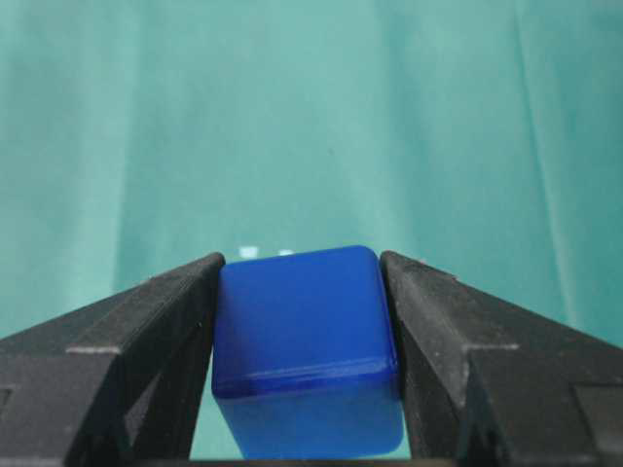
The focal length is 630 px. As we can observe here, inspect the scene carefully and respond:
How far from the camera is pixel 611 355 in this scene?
0.085 m

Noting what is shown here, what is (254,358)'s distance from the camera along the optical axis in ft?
0.431

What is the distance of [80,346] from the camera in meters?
0.090

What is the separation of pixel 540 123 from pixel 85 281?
28.3 centimetres

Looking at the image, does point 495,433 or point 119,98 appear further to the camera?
point 119,98

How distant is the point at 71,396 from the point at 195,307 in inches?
1.95

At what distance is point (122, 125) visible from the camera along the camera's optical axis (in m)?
0.363

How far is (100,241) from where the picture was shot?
0.342 meters

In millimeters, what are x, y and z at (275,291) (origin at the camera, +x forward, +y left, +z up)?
(142, 7, -11)

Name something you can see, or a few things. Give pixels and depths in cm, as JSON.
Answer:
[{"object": "block", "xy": [303, 341], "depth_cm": 13.3}]

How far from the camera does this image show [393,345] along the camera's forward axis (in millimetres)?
132

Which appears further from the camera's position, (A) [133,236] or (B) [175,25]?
(B) [175,25]

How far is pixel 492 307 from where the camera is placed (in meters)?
0.107

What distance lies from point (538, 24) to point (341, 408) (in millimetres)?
358

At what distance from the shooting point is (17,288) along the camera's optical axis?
331 millimetres

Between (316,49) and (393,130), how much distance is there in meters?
0.070

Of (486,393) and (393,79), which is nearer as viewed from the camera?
(486,393)

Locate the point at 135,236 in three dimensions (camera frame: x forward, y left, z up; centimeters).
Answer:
(34.5, 9.3, 0.3)
